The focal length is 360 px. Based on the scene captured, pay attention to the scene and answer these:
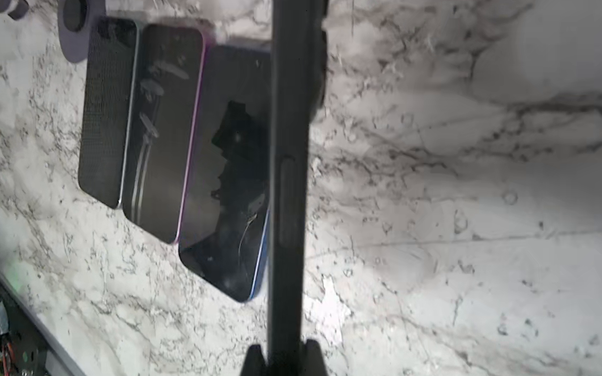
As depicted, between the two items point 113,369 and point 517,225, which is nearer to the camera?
point 517,225

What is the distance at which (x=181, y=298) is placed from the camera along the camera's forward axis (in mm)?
268

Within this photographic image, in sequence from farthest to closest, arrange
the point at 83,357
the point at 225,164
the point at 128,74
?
the point at 83,357, the point at 128,74, the point at 225,164

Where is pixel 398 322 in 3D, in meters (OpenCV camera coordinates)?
(0.048, 0.063, 0.189)

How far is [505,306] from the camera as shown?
165 millimetres

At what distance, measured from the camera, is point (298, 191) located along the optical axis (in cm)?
7.2

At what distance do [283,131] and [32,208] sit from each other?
435 millimetres

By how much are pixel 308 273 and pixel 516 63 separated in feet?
0.46

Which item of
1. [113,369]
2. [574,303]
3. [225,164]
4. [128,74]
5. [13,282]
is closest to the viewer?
[574,303]

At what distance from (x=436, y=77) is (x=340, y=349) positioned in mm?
143

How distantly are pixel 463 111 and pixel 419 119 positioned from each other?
19mm

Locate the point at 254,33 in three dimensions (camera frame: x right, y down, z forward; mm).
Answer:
(-30, -92, 218)

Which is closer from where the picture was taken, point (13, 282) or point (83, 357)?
point (83, 357)

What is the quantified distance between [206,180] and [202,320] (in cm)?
9.7

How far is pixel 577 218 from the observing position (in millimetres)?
150

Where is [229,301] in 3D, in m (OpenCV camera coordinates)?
(-0.050, 0.071, 0.245)

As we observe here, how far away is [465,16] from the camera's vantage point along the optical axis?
0.530ft

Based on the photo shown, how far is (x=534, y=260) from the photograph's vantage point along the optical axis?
15.9cm

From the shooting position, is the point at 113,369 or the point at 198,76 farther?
the point at 113,369

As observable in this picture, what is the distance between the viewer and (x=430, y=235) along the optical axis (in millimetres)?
178

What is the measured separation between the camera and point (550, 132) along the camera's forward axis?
0.497ft

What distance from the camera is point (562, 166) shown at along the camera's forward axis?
0.495ft

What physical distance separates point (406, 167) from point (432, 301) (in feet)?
0.20
